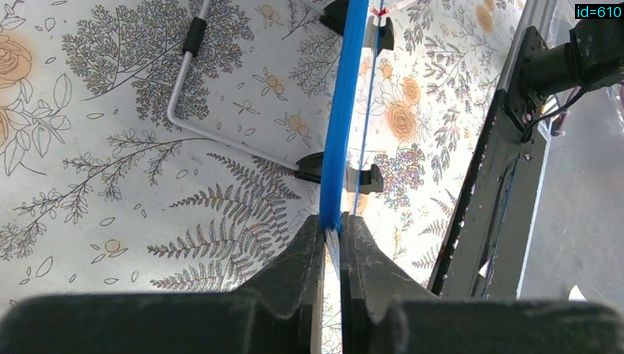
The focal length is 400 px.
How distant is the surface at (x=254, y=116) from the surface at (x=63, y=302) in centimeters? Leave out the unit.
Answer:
27.7
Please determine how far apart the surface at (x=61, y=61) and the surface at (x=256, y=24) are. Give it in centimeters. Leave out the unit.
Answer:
14.0
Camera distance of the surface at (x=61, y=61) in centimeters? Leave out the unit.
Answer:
24.0
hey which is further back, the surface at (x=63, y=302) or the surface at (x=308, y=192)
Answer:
surface at (x=308, y=192)
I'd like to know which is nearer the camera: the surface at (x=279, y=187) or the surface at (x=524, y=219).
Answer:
surface at (x=279, y=187)
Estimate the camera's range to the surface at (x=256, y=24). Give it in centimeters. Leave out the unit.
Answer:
32.1
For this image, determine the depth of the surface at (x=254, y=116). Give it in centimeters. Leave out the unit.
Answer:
30.5
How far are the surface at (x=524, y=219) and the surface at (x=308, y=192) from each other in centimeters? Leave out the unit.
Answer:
32.9
